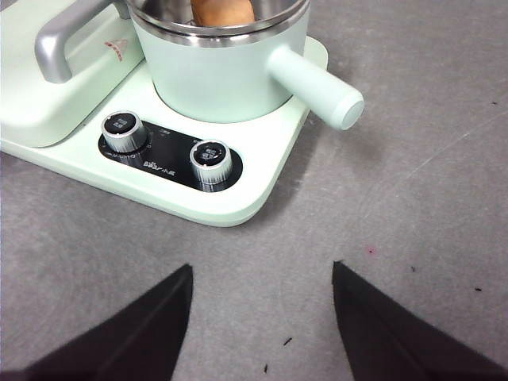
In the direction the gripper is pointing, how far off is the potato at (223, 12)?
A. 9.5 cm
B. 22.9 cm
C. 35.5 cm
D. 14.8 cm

B

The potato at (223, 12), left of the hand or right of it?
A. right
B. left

B

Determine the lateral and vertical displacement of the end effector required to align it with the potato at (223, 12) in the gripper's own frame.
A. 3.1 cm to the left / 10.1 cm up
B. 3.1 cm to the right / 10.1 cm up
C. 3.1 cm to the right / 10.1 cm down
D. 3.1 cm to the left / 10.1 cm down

A

